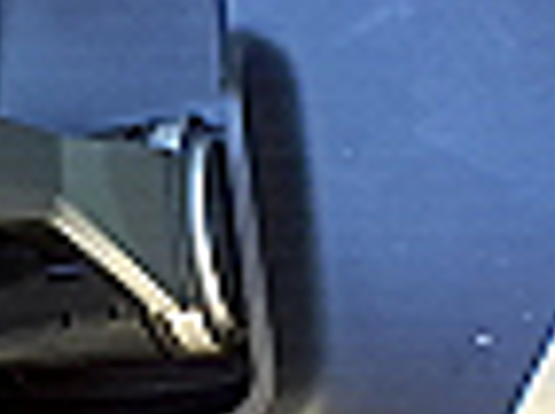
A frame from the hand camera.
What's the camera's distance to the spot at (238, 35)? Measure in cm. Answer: 41.8 cm
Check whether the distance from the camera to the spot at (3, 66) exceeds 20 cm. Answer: yes
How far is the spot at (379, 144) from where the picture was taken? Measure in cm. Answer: 40.0 cm
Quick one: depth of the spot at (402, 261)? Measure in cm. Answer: 39.3 cm
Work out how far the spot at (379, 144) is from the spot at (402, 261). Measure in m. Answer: 0.065 m
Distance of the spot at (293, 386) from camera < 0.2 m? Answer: no
